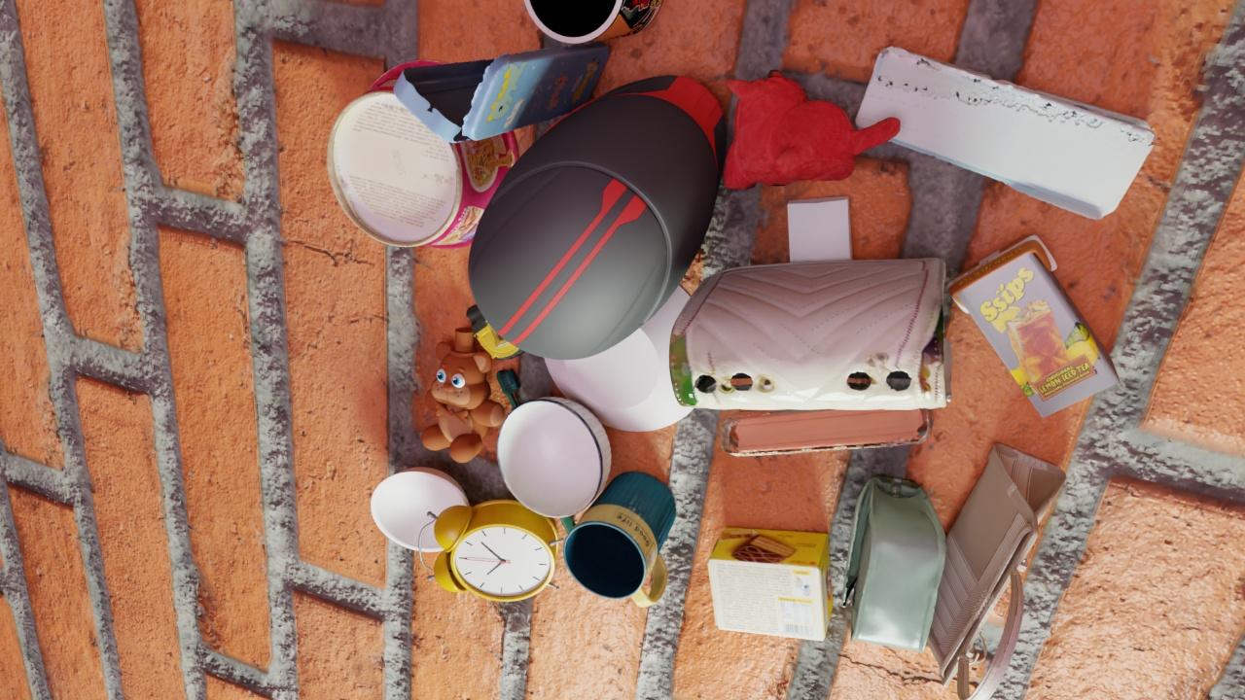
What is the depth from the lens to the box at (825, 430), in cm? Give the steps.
Edges: (720, 435), (930, 429)
Real span across the line of sight ≈ 18.8 cm
Apparent span = √((930 - 720)² + (435 - 429)²) = 210 px
Focal length ≈ 890 px
Depth = focal length × real span / apparent span = 890 × 18.8 / 210 = 79.7 cm
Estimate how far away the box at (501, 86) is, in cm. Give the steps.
Edges: (394, 92), (605, 64)
Real span across the line of sight ≈ 16.3 cm
Apparent span = √((605 - 394)² + (92 - 64)²) = 213 px
Depth = focal length × real span / apparent span = 890 × 16.3 / 213 = 68.1 cm
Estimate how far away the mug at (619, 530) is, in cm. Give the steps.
Edges: (638, 472), (639, 605)
Real span across the line of sight ≈ 13.0 cm
Apparent span = √((639 - 638)² + (605 - 472)²) = 133 px
Depth = focal length × real span / apparent span = 890 × 13.0 / 133 = 87.0 cm
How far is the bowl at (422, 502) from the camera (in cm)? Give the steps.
Edges: (370, 503), (469, 503)
Real span across the line of sight ≈ 10.8 cm
Apparent span = 469 - 370 = 99 px
Depth = focal length × real span / apparent span = 890 × 10.8 / 99 = 97.1 cm
